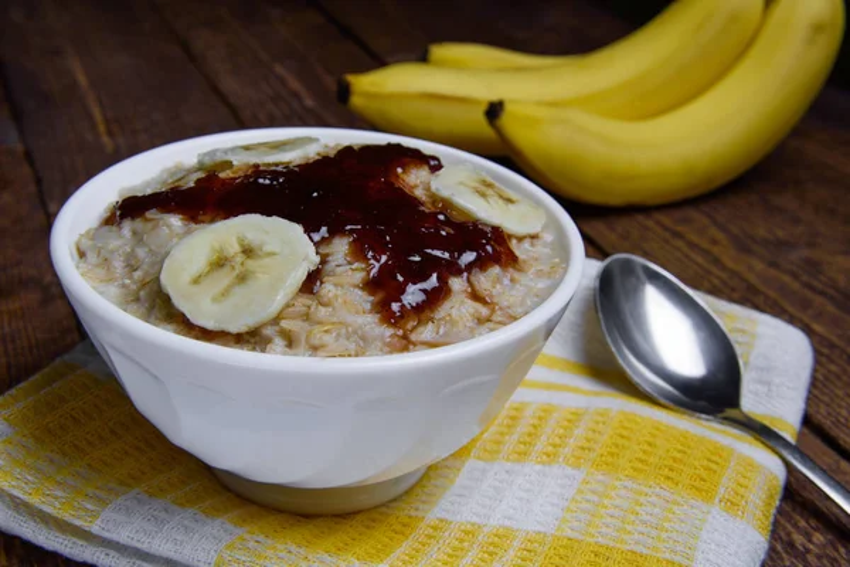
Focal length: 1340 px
[request] What would you say the width of the banana slice at (238, 271) is? Tell me briefly.
[reply] Looks like 0.032 m.
[request] From where this photo was taken, how far away is the bowl rim? Answer in a sentence.
[reply] The camera is 0.261 m from the bowl rim.
[request] Measure the straight-line distance from the bowl rim at (292, 360) to the oatmeal porridge at (323, 250). Tell me briefly.
[reply] About 0.037 m apart.
